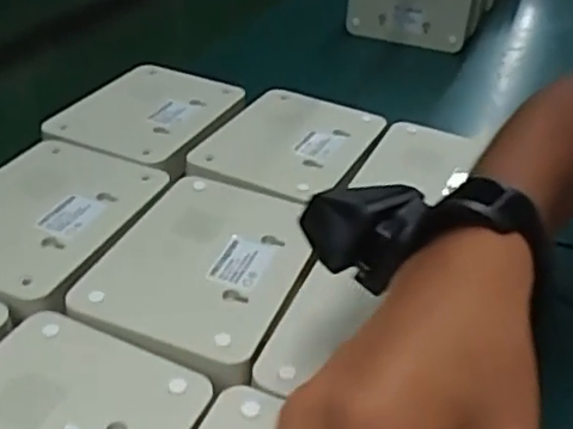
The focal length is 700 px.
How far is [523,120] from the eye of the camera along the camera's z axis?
1.271ft

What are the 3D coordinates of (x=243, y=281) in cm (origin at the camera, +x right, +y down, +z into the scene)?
(-2.3, 3.6, 37.2)

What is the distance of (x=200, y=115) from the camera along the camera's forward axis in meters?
0.52

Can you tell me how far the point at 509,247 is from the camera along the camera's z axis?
0.871ft

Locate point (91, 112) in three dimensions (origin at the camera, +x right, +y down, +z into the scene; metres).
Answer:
(-0.140, -0.073, 0.496)

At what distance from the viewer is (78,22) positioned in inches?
39.12

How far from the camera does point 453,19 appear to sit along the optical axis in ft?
2.51

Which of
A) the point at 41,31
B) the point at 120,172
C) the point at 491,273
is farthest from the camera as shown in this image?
the point at 41,31

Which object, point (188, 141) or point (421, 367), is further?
point (188, 141)

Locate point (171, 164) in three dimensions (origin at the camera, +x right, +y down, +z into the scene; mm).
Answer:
(-76, -33, 459)

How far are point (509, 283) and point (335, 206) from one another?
7.5cm

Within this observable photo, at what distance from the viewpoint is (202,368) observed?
1.061ft

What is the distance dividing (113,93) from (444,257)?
34.3cm

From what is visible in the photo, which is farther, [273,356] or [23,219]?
[23,219]

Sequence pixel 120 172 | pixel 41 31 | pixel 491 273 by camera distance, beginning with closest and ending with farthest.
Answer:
pixel 491 273, pixel 120 172, pixel 41 31

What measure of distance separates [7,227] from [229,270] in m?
0.13

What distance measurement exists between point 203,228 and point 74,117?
0.504 ft

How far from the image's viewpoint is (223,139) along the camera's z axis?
480mm

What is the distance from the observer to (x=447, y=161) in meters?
0.49

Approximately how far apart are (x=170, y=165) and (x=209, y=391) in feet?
0.62

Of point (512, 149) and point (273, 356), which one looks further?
point (512, 149)

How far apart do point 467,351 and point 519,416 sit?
2.5 centimetres

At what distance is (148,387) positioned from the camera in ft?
1.02
